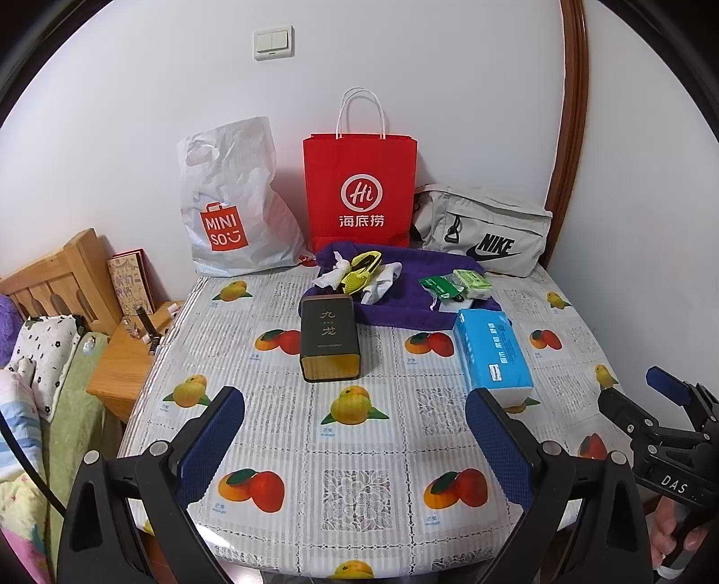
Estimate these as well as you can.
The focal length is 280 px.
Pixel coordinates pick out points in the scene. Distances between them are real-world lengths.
point-to-point distance the spot at (210, 340)–the spot at (350, 473) - 32.1 centimeters
distance from camera to the spot at (350, 473) - 28.7 centimeters
the spot at (473, 196)–the spot at (335, 94) distance - 38.6 centimeters
nearer the camera, the spot at (147, 459) or the spot at (210, 340) - The spot at (147, 459)
measured depth of the spot at (335, 94) - 47.4 centimeters
the spot at (417, 482) distance to camera - 27.7 centimeters
the spot at (473, 196) depth (from camera) - 52.2 centimeters
